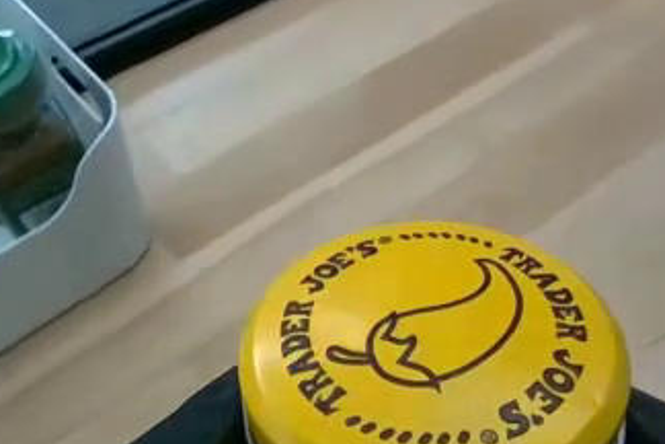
(1) Estimate how far from the lens the yellow-lidded jar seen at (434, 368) is. Use inches. Return JSON.
Solution: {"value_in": 3.1}
(2) Based on the wrist camera, what up or down move of the end effector aligns it with the yellow-lidded jar? Use inches. Return JSON. Positive means up.
Solution: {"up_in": 0.7}
